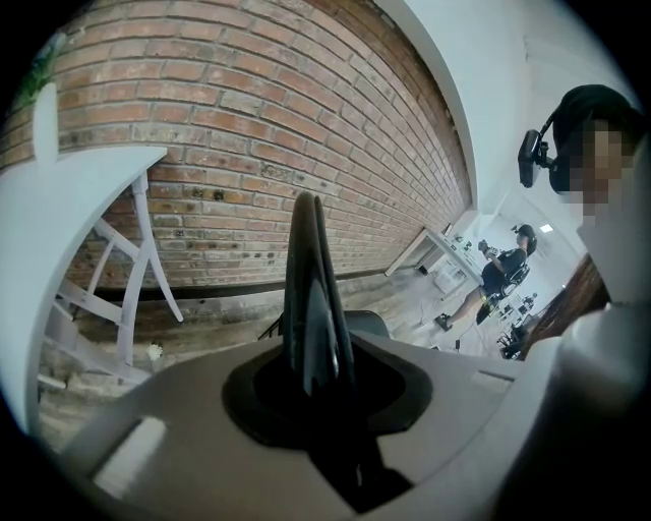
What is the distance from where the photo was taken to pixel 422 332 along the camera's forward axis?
1371 mm

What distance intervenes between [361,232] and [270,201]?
63.7cm

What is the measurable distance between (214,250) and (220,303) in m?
0.355

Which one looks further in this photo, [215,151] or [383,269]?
[383,269]

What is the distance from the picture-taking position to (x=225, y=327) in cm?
67.6

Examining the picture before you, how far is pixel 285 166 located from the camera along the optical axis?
0.486m

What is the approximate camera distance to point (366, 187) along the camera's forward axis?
0.734 meters

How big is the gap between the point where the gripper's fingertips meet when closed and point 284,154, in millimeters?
548

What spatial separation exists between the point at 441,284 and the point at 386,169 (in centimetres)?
276.7

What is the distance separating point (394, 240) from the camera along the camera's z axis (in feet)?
4.399

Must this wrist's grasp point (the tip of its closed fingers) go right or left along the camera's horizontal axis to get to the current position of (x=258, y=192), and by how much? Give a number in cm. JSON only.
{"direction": "left", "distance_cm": 25.7}

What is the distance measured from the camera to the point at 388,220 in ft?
3.439

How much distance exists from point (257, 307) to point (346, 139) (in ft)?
3.158

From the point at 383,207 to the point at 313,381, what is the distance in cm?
99.9

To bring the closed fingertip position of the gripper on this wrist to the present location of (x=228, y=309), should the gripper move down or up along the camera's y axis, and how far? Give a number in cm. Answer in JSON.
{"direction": "down", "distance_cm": 24.4}

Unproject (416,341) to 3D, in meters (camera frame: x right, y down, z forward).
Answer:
(0.853, 0.806, 1.230)

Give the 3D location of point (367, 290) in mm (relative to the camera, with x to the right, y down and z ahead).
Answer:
(402, 332, 1463)

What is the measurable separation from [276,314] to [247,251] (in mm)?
428

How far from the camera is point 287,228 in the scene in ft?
2.286

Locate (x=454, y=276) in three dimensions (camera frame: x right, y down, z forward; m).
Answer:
(2.475, 0.379, 2.472)

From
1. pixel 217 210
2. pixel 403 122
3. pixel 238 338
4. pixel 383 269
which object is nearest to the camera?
pixel 217 210

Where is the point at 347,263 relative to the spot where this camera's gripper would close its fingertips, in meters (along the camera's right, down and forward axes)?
(0.158, -0.004, 1.115)

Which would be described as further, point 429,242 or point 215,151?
point 429,242

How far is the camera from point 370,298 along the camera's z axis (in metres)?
1.398

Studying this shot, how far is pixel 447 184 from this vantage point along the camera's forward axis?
1.079 metres

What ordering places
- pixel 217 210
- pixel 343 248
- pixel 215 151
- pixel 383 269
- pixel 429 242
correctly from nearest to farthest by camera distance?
pixel 215 151
pixel 217 210
pixel 343 248
pixel 383 269
pixel 429 242

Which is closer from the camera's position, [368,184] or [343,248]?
[368,184]
